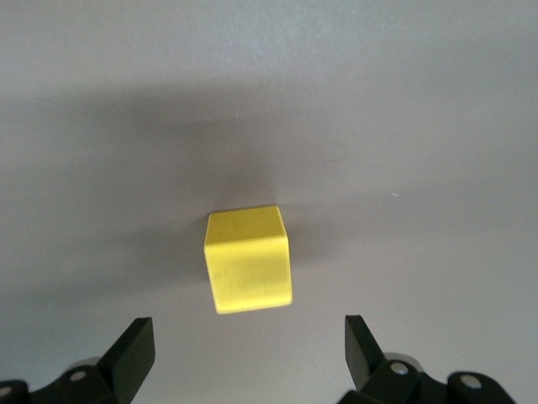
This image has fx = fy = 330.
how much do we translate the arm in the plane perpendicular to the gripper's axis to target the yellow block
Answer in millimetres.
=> 2 mm left, 24 mm up
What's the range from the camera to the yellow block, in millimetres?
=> 188 mm
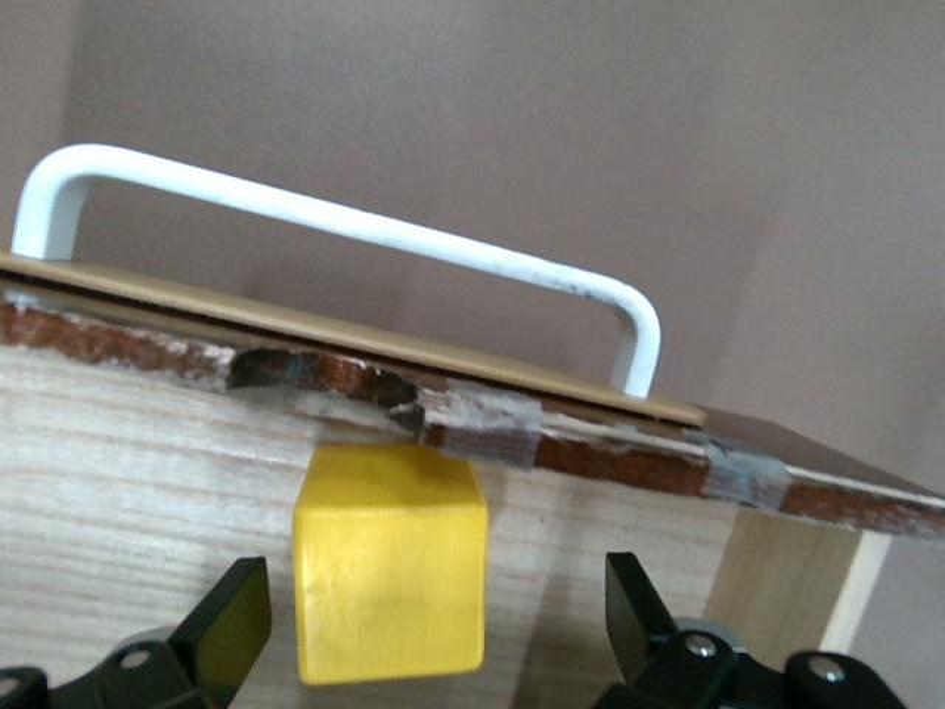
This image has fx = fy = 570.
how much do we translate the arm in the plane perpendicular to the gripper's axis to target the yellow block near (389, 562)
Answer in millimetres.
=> 11 mm left, 12 mm up
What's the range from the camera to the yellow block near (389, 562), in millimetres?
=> 140 mm
